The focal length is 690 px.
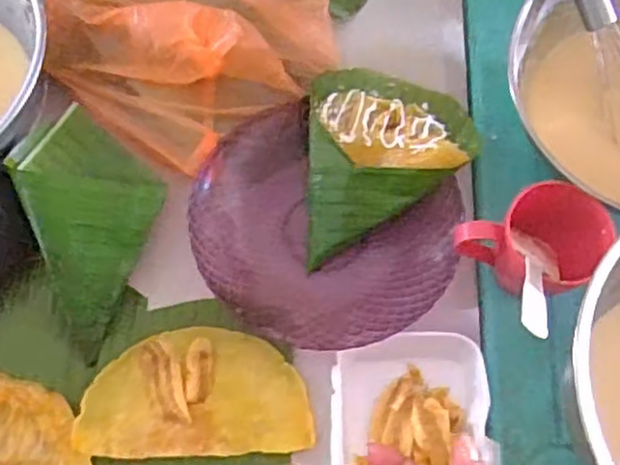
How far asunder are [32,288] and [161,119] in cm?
16.7

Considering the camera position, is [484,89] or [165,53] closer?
[165,53]

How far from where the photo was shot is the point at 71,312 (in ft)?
1.750

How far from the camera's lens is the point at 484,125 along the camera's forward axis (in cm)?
60.9

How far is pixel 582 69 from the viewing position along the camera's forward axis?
591 mm

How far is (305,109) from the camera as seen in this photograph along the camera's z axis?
567mm

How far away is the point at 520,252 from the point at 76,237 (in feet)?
1.080

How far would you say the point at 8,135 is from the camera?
0.553 metres

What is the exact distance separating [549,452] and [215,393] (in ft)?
0.844

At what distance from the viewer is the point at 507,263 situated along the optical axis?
0.484m

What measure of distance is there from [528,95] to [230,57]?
25.3 centimetres

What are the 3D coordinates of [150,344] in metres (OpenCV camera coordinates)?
(-0.123, 0.087, 0.540)

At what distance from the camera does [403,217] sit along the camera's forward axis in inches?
21.86

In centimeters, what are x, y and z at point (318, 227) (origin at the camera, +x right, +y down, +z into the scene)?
(0.7, -0.4, 54.0)

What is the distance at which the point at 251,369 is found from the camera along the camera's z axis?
1.732ft

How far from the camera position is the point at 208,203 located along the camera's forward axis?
1.753 ft

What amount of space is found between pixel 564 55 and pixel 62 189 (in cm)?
43.2

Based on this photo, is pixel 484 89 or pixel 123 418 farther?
pixel 484 89

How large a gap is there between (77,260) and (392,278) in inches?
9.50

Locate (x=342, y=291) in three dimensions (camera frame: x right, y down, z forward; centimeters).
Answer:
(2.6, 4.6, 53.4)
